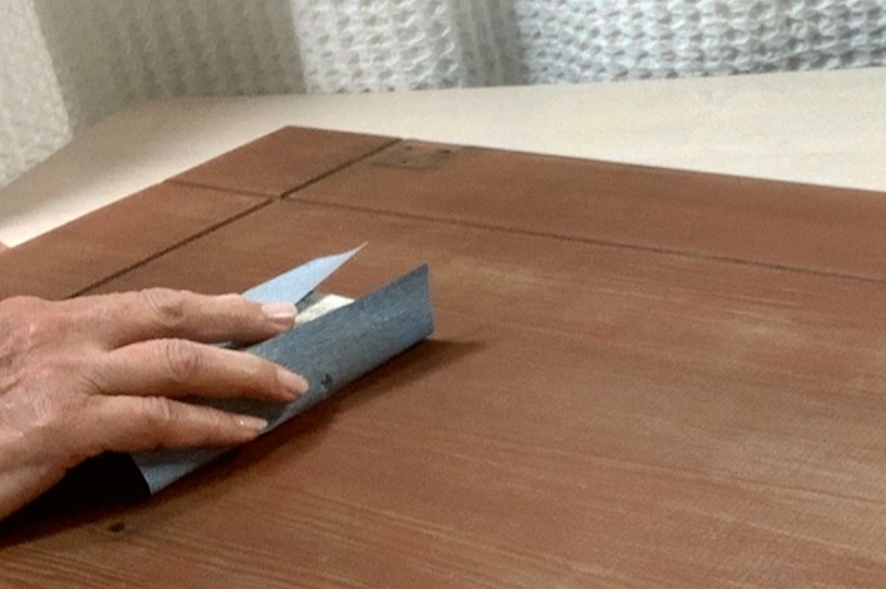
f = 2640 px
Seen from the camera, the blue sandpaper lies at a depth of one thousand twenty millimetres.
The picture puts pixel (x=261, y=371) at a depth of nine hundred eighty-nine millimetres.
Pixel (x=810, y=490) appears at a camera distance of nine hundred thirteen millimetres.
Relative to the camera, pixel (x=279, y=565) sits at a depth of nine hundred twenty-one millimetres.
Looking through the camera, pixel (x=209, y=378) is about nine hundred seventy-nine millimetres away.
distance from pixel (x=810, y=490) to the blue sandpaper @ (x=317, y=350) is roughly two hundred twenty millimetres
